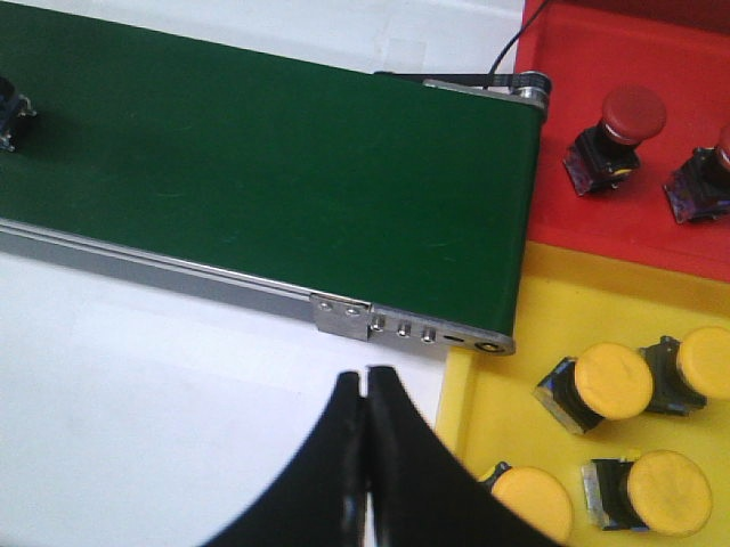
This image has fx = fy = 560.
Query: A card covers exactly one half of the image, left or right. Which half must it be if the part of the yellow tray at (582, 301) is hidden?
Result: Right
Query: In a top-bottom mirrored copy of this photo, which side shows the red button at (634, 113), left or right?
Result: Right
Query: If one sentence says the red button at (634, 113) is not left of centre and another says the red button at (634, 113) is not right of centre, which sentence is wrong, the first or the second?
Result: The second
